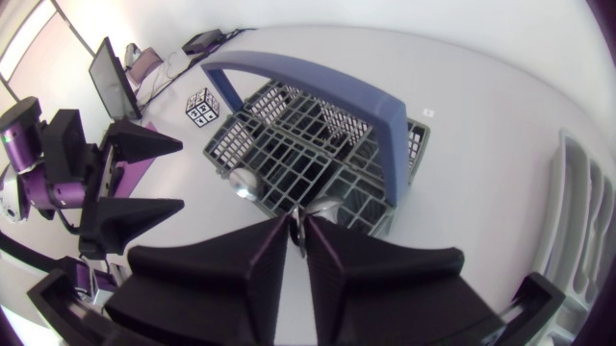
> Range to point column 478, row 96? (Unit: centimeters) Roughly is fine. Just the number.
29
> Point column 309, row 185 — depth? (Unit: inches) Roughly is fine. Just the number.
7
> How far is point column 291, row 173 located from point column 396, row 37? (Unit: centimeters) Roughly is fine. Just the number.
48
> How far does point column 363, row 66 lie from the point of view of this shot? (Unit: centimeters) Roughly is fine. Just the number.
43
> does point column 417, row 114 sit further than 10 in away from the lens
Yes
